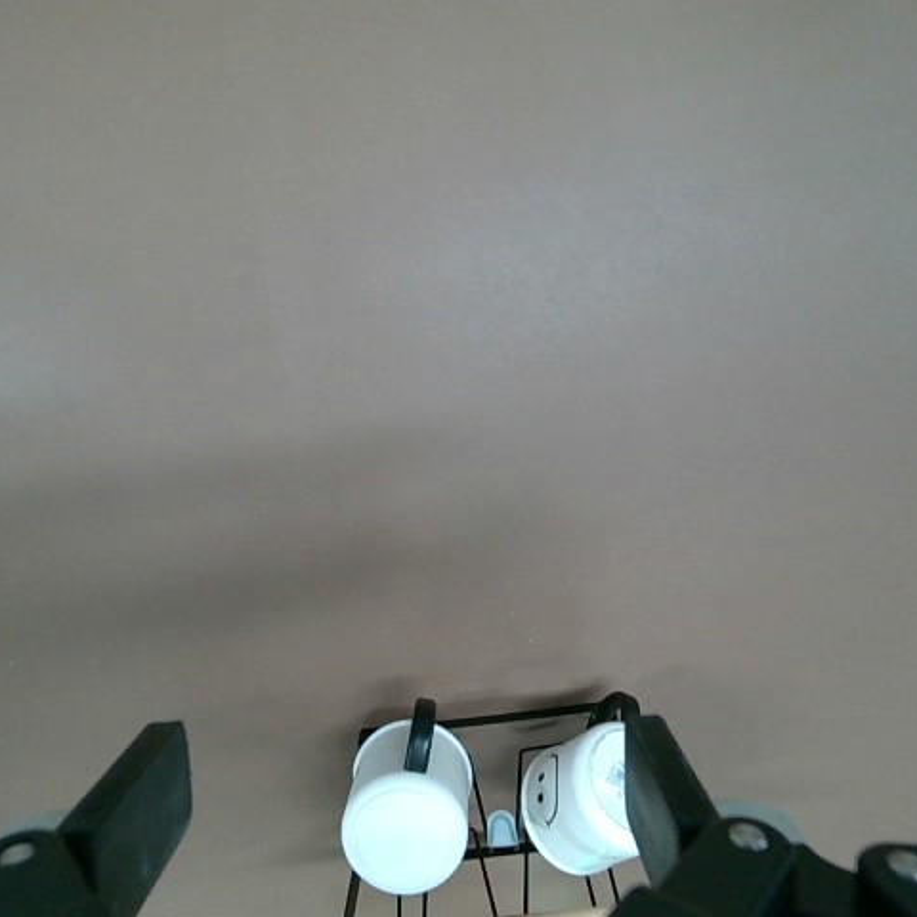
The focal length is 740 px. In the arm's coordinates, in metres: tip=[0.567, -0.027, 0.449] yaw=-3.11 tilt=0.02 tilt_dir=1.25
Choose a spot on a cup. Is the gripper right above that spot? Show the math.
Cup: at (407, 803)
Spot straight below the gripper: (443, 460)
Offset right in the picture ≈ -0.026 m
Offset up in the picture ≈ -0.215 m
Picture right, in the arm's axes = (cos(yaw), sin(yaw)) = (cos(-3.11), sin(-3.11)) = (-1.000, -0.032)
Picture up, in the arm's axes = (-sin(yaw), cos(yaw)) = (0.032, -1.000)
Move = offset right · picture right + offset up · picture up = -0.026 · (-1.000, -0.032) + (-0.215) · (0.032, -1.000) = (0.019, 0.216) m
Goal = tip + move = (0.567, -0.027) + (0.019, 0.216) = (0.586, 0.189) m
Length of the move = √(0.019² + 0.216²) = 0.217 m
Lined up (within 0.02 m)? 0.217 ≥ 0.02, so no
